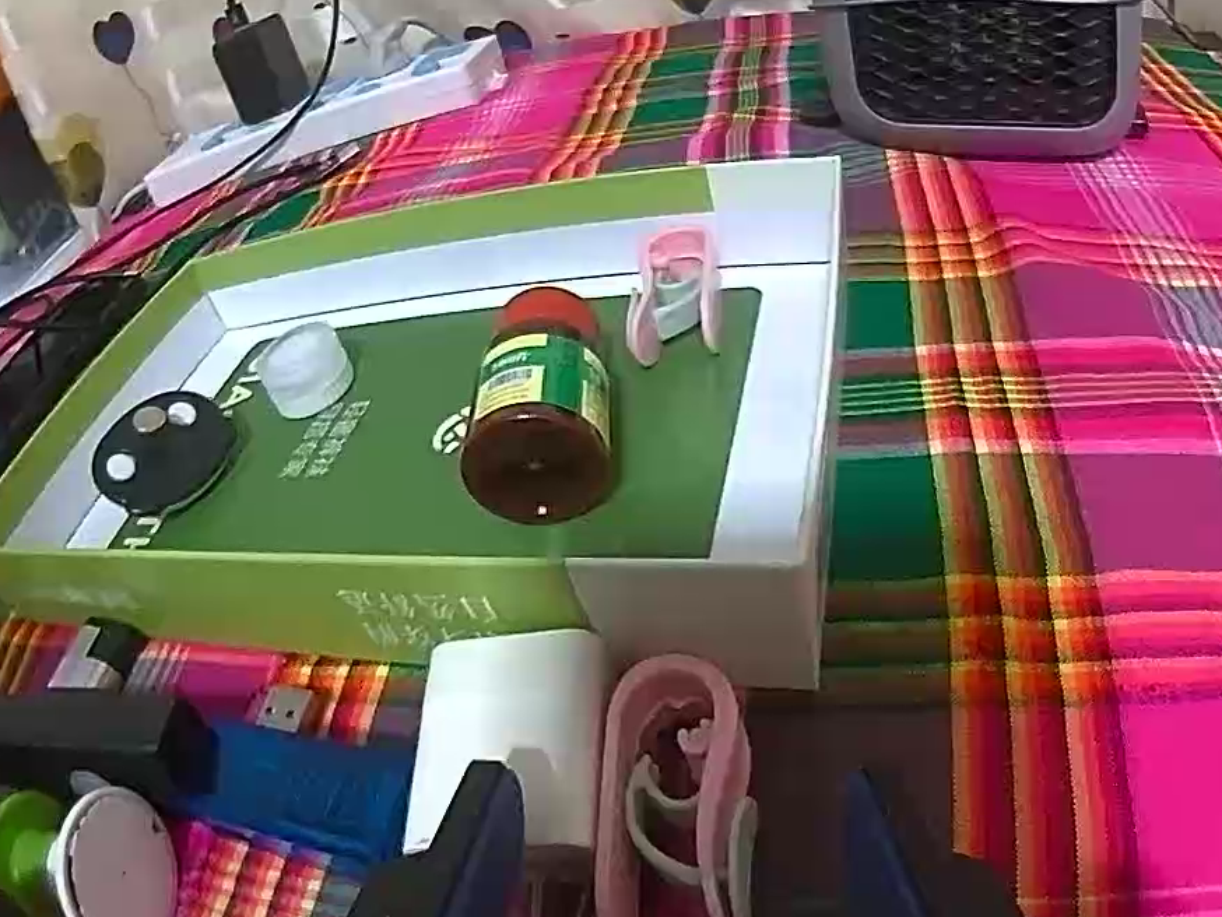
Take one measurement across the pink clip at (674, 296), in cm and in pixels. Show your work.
Actual size ~ 2.2 cm
Edge pixels: (632, 296), (717, 296)
Size in pixels = 717 - 632 = 85 px
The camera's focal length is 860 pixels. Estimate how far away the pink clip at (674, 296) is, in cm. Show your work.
Depth = focal length * actual size / size in pixels = 860 * 2.2 / 85 = 22.3 cm
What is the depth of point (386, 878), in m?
0.089
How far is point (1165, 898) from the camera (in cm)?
11.3
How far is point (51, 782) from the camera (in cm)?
14.2
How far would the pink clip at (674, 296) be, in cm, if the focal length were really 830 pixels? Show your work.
Depth = focal length * actual size / size in pixels = 830 * 2.2 / 85 = 21.5 cm
